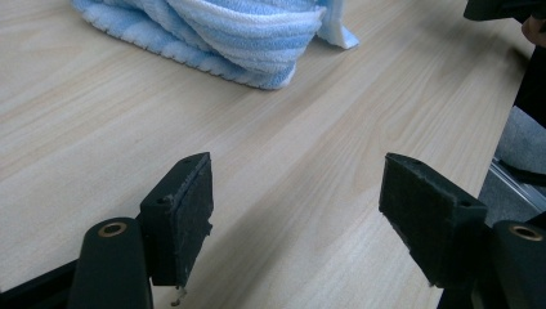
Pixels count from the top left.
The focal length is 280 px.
Are the camera and the striped towel near <213, 35> less than 0.2 m apart? Return a boolean. Answer: True
Please estimate how far pixel <115, 200> lies from the striped towel near <213, 35>. Measure in m. Answer: 0.089 m.
How far from the camera would you say pixel <63, 213> is, in m? Answer: 0.118 m.
Is the camera closer to pixel <456, 180> than to pixel <256, 285>? Return a boolean. Answer: False
If I drew a straight line from pixel <506, 269> to pixel <456, 180>, how long would it be, in m? Answer: 0.159 m.
Out of pixel <506, 269> and pixel <52, 175>, which is closer in? Answer: Pixel <506, 269>.
If I'm looking through this camera, how far away is pixel <115, 200>, in m? Answer: 0.126 m.
